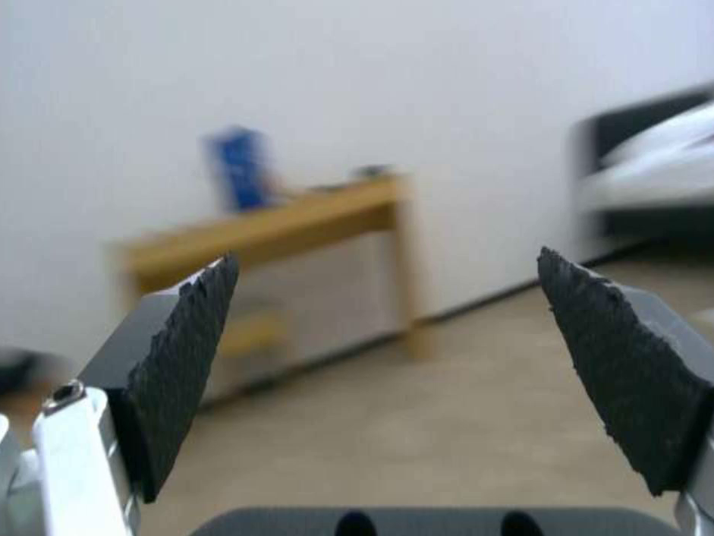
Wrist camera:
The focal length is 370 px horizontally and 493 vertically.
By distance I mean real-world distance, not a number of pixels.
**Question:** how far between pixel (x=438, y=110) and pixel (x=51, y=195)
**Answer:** 7.6 feet.

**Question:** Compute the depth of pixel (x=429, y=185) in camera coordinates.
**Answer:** 8.3 feet.

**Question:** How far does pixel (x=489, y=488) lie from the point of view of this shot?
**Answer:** 3.5 feet.

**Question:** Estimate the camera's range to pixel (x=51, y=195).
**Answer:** 6.3 feet.

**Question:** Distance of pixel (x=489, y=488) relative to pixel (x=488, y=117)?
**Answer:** 7.0 feet.

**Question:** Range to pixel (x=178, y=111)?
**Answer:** 6.8 feet.

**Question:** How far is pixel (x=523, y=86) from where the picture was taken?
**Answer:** 9.0 feet.

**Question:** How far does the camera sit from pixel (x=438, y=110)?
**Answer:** 8.4 feet.

